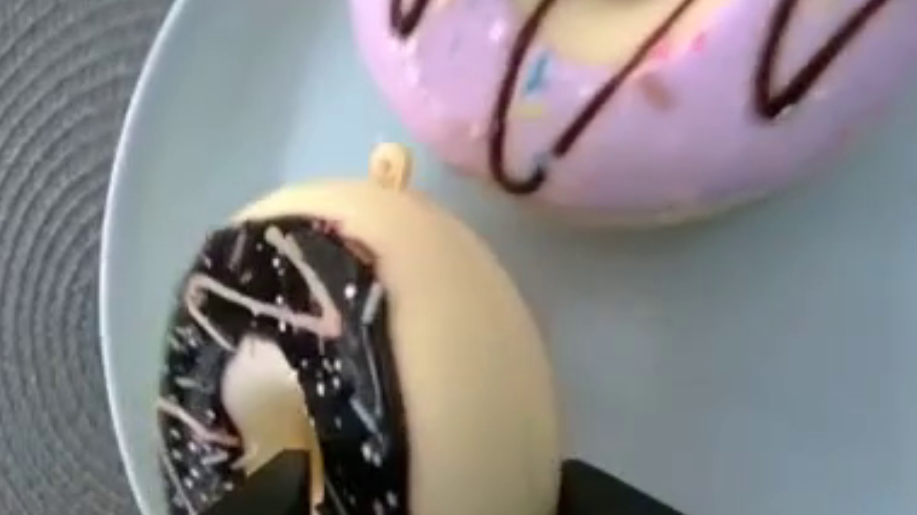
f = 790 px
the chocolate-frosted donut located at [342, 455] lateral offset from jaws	1.3 centimetres left
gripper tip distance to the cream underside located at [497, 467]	1.5 centimetres
